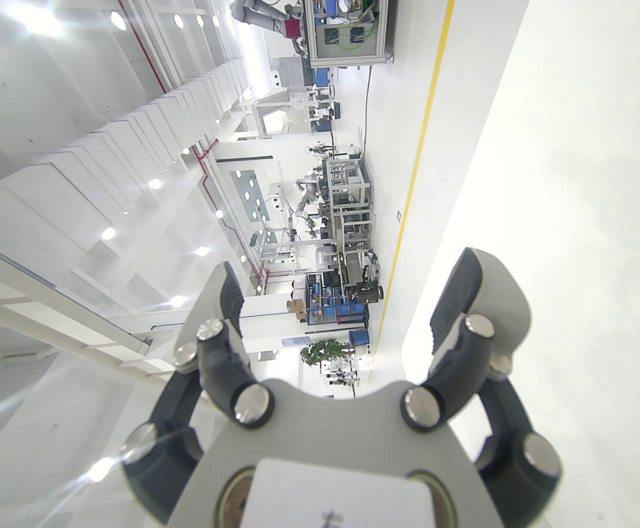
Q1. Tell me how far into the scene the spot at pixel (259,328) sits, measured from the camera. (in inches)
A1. 221.9 inches.

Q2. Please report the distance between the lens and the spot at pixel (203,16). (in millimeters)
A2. 5285 millimeters.

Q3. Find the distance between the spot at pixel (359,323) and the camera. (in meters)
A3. 5.770 meters.

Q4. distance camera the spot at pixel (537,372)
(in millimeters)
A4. 257 millimeters.

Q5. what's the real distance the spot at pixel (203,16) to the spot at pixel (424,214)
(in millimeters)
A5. 7285 millimeters.

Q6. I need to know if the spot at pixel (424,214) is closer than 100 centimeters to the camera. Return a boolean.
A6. False

